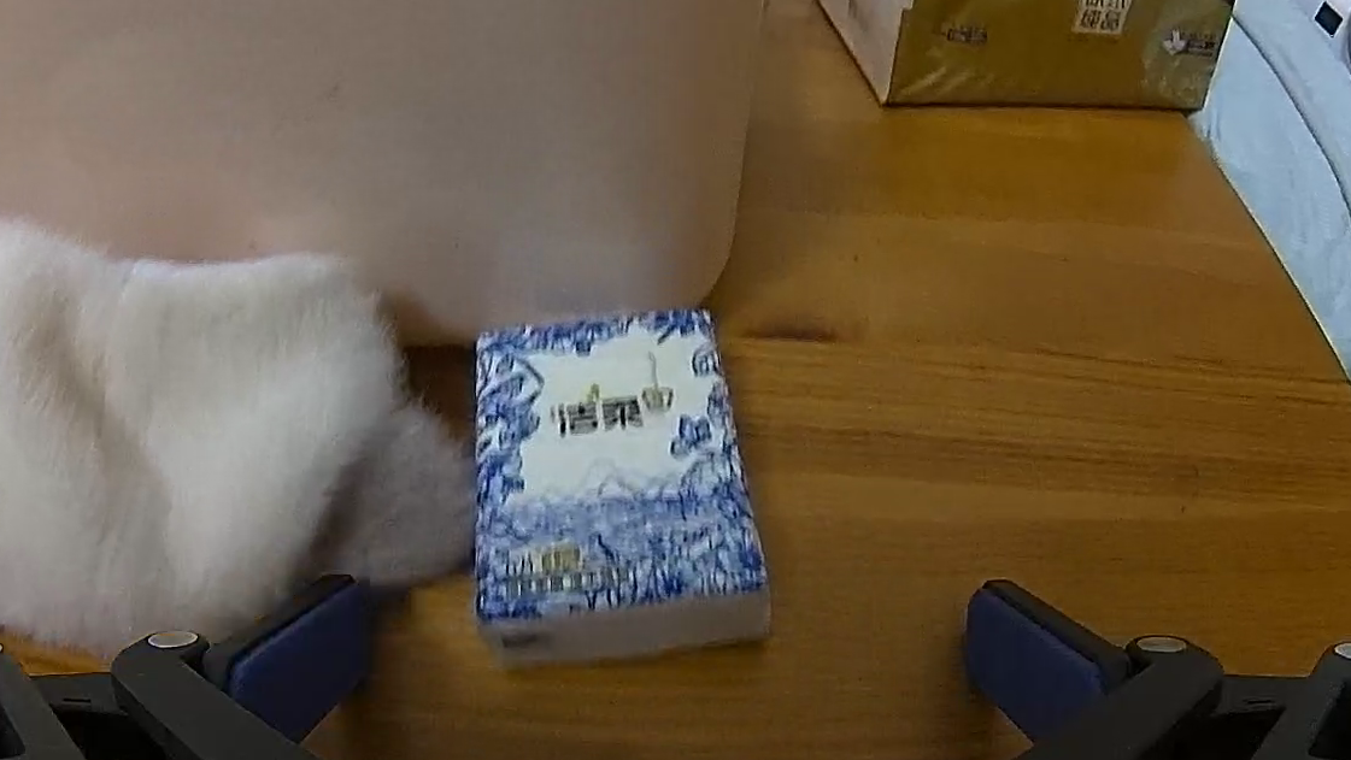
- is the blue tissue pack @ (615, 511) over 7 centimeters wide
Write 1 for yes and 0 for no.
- 0
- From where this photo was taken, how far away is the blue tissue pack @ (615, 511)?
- The blue tissue pack @ (615, 511) sits about 14.3 centimeters away.
